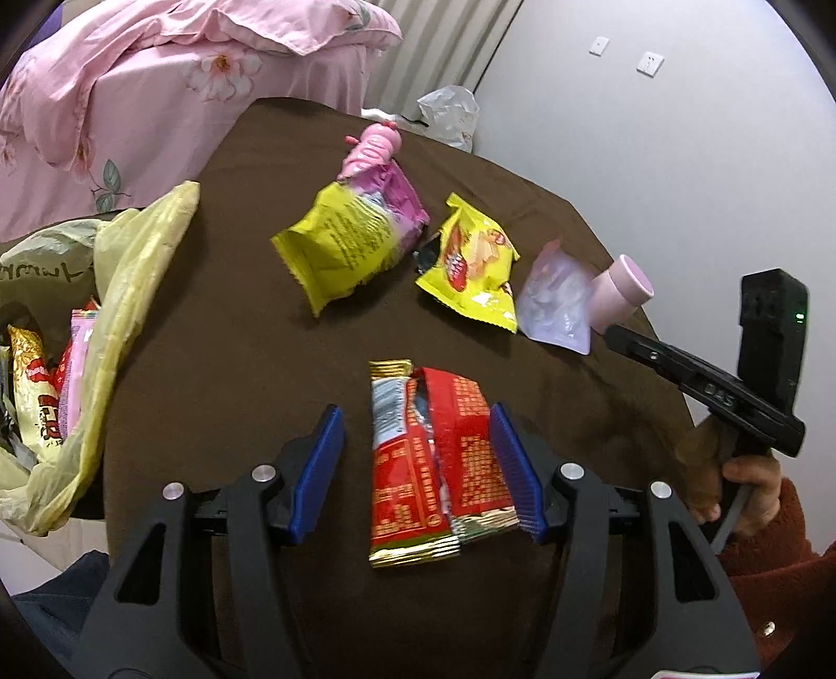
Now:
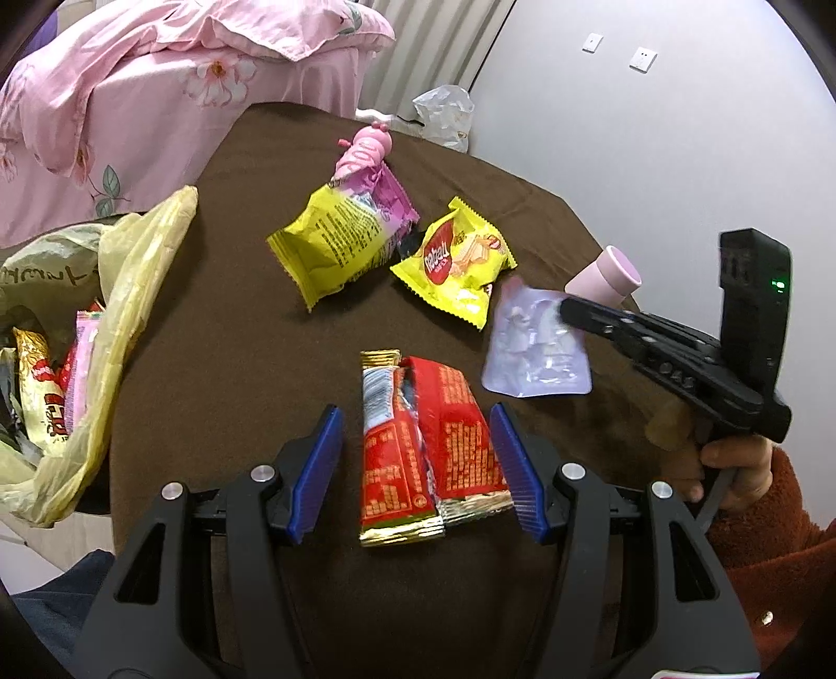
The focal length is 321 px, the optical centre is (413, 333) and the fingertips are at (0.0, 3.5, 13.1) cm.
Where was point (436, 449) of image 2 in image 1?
[451, 464]
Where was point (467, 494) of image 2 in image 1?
[484, 510]
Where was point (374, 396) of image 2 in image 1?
[384, 409]
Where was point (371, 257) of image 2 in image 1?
[382, 260]
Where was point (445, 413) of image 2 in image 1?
[461, 426]
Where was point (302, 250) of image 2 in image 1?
[310, 251]
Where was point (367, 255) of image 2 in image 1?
[378, 258]
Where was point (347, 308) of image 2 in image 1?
[356, 313]
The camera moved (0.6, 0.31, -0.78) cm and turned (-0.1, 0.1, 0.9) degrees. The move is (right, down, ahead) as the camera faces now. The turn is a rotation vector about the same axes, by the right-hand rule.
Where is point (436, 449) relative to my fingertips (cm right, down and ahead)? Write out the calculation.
Match in image 1: (451, 464)
Lens distortion: too large to triangulate
Estimated depth ≈ 12.1 cm
Right of the camera ≈ 0.9 cm
Down from the camera ≈ 4.6 cm
Offset = (right, down, depth) − fingertips = (0.9, 4.6, 12.1) − (0.0, 3.5, 13.1) = (0.9, 1.1, -1.0) cm
Would the fingertips close on that exact spot? yes
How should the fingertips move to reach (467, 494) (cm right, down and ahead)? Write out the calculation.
Match in image 1: (484, 510)
Lens distortion: too large to triangulate
Estimated depth ≈ 11.8 cm
Right of the camera ≈ 2.2 cm
Down from the camera ≈ 6.5 cm
Offset = (right, down, depth) − fingertips = (2.2, 6.5, 11.8) − (0.0, 3.5, 13.1) = (2.2, 3.0, -1.3) cm
Would the fingertips close on that exact spot? no
